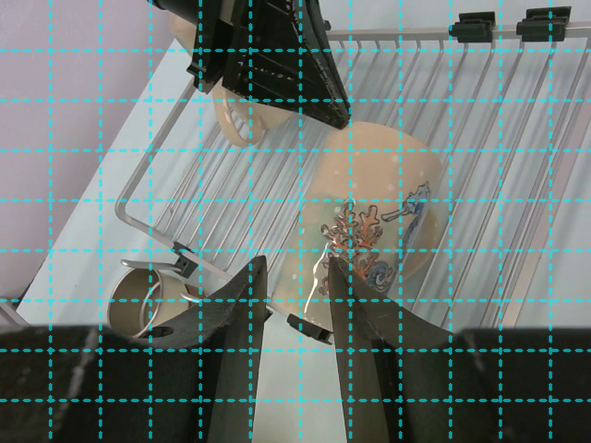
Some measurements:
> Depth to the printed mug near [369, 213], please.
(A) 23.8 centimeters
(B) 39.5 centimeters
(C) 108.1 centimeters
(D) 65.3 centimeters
A
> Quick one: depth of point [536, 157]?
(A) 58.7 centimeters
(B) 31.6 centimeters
B
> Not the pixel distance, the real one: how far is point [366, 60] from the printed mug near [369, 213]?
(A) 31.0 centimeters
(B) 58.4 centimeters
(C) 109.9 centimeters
A
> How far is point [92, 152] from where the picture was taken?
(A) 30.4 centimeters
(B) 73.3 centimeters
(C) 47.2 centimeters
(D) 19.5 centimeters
B
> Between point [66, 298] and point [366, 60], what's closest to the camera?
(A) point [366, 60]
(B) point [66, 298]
A
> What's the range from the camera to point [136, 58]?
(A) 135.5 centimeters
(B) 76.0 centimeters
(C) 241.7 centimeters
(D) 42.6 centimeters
B
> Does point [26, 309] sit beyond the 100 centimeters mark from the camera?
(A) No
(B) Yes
A
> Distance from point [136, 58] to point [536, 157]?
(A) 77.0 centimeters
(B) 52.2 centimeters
A
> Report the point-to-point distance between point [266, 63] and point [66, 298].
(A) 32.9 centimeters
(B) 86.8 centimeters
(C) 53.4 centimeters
C
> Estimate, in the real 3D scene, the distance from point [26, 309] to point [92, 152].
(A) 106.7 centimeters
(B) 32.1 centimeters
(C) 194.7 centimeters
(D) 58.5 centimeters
B
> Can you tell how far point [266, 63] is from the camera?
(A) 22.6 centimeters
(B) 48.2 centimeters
A
